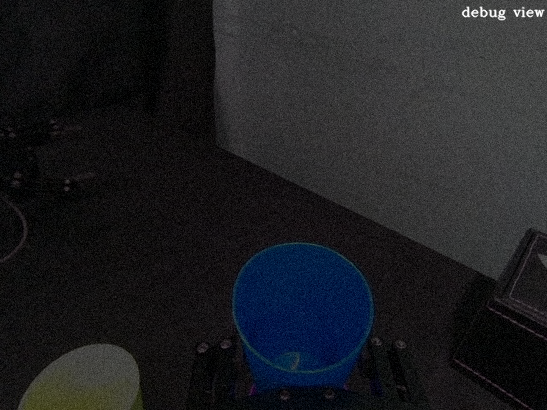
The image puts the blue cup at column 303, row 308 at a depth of 0.181 meters.
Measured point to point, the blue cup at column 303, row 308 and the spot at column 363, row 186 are 0.644 meters apart.
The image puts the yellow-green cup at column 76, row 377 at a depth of 0.221 meters.
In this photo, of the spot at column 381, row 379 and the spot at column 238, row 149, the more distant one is the spot at column 238, row 149.
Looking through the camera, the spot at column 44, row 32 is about 0.661 meters away.
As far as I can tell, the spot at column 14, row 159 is 0.335 meters from the camera.
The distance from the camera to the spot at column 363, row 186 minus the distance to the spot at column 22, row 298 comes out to 0.439 meters.
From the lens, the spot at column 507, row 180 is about 0.577 meters away.
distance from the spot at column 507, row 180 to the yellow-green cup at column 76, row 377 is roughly 0.660 meters
